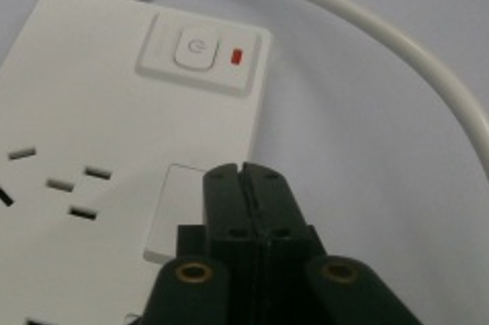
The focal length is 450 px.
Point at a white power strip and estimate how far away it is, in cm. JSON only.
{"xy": [119, 105], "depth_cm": 13.8}
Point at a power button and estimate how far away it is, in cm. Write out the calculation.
Pixel: (199, 37)
Edge pixels: (179, 43), (215, 52)
Span in pixels = √((215 - 179)² + (52 - 43)²) = 37 px
Actual span ≈ 1.2 cm
Distance from the camera = focal length × actual span / span in pixels = 450 × 1.2 / 37 = 14.6 cm
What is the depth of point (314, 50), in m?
0.186
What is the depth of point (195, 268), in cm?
7.4
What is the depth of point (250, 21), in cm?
19.1
